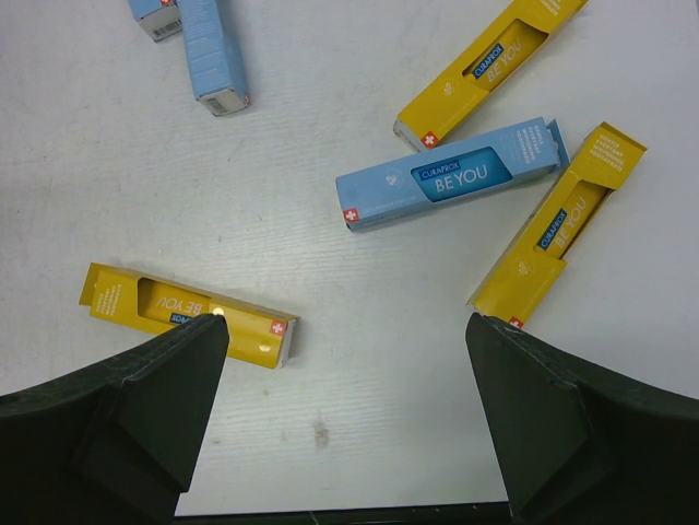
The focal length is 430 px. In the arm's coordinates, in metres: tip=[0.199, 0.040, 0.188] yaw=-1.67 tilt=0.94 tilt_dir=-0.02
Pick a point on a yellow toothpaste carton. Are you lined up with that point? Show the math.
Yellow toothpaste carton: pixel (129, 298)
Where the gripper would land if lowered straight down: (367, 300)
Gap right in the picture ≈ -0.183 m
Gap up in the picture ≈ 0.000 m
Picture right, in the arm's axes = (cos(yaw), sin(yaw)) = (cos(-1.67), sin(-1.67)) = (-0.099, -0.995)
Picture up, in the arm's axes = (-sin(yaw), cos(yaw)) = (0.995, -0.099)
Move = gap right · picture right + gap up · picture up = -0.183 · (-0.099, -0.995) + 0.000 · (0.995, -0.099) = (0.018, 0.182) m
Target = tip + move = (0.199, 0.040) + (0.018, 0.182) = (0.217, 0.222) m
Distance to move = √(0.018² + 0.182²) = 0.183 m
Lined up (within 0.02 m)? 0.183 ≥ 0.02, so no
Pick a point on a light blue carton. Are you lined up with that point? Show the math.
Light blue carton: pixel (156, 16)
Where the gripper would land if lowered straight down: (367, 300)
Gap right in the picture ≈ -0.177 m
Gap up in the picture ≈ 0.235 m
Picture right, in the arm's axes = (cos(yaw), sin(yaw)) = (cos(-1.67), sin(-1.67)) = (-0.099, -0.995)
Picture up, in the arm's axes = (-sin(yaw), cos(yaw)) = (0.995, -0.099)
Move = gap right · picture right + gap up · picture up = -0.177 · (-0.099, -0.995) + 0.235 · (0.995, -0.099) = (0.251, 0.153) m
Target = tip + move = (0.199, 0.040) + (0.251, 0.153) = (0.450, 0.193) m
Distance to move = √(0.251² + 0.153²) = 0.294 m
Lined up (within 0.02 m)? 0.294 ≥ 0.02, so no
